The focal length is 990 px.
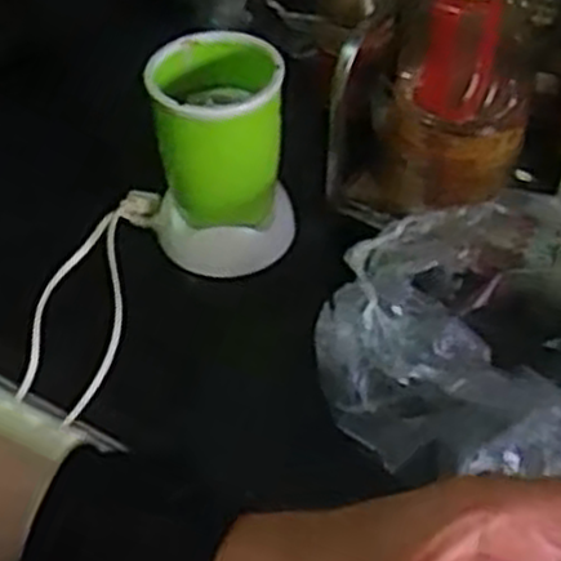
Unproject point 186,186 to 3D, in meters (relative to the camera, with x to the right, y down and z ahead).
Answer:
(-0.072, -0.073, 0.752)

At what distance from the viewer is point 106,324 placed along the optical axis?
0.741 meters

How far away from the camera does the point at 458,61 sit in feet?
2.345

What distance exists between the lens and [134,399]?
84.2cm

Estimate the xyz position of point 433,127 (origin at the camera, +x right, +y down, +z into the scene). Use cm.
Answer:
(11.2, -11.3, 72.7)

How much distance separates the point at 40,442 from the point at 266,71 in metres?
0.426

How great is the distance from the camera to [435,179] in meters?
0.759

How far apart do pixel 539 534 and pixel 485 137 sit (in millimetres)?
483

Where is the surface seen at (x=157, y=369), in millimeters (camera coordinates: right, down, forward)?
(-102, 72, 824)

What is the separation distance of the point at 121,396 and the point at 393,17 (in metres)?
0.387

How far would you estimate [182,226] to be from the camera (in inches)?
30.02

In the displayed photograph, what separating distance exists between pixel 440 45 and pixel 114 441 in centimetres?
42.9

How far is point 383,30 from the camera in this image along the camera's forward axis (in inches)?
31.39

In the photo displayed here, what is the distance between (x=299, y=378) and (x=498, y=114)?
257 millimetres

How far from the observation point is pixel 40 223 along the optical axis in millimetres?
880

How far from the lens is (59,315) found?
749mm

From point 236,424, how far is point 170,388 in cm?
6.2

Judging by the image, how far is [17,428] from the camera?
37.8 cm
